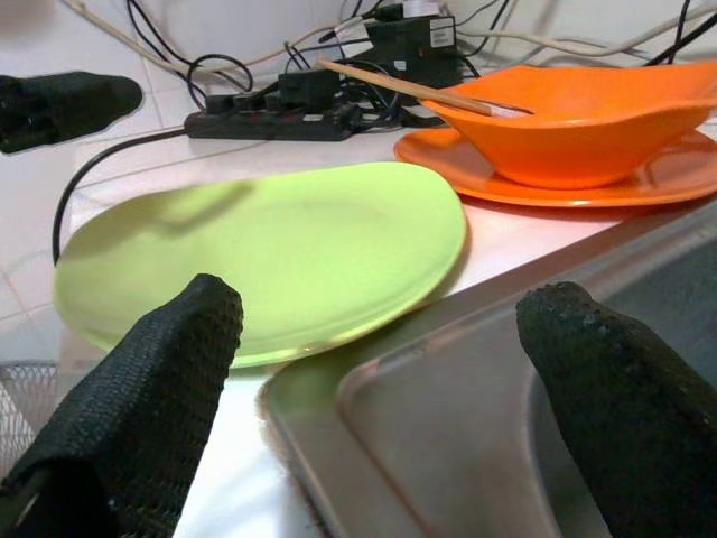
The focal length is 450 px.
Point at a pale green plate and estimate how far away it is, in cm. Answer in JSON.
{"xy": [327, 252], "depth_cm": 24.4}
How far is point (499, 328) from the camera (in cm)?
17.8
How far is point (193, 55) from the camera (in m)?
0.655
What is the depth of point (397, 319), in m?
0.188
